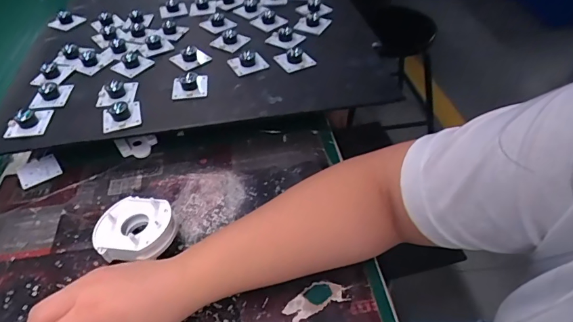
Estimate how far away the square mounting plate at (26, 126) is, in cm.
47.0
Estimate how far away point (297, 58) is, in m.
0.528
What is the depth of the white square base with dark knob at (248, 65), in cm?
53.7
